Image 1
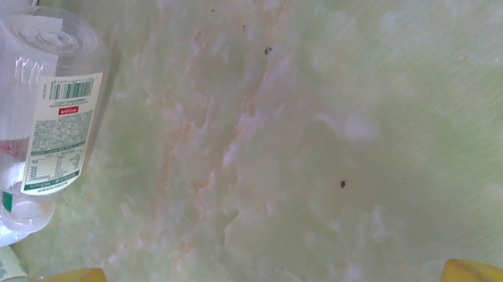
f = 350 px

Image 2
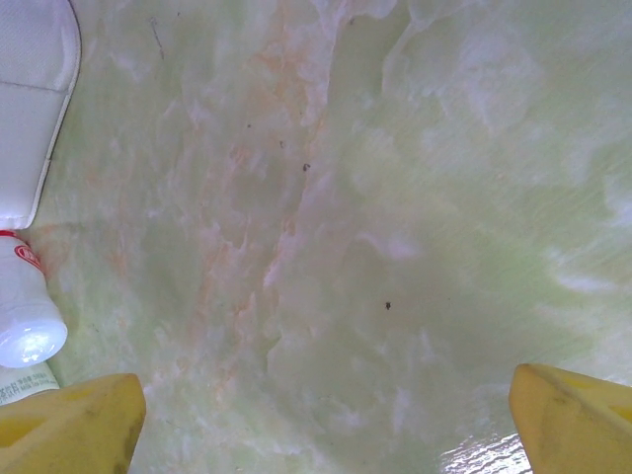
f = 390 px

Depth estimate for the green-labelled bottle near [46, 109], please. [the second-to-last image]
21.2 cm
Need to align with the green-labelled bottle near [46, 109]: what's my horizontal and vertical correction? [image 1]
left by 13.8 cm / up by 0.3 cm
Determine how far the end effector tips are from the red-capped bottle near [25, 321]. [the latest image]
35.2 cm
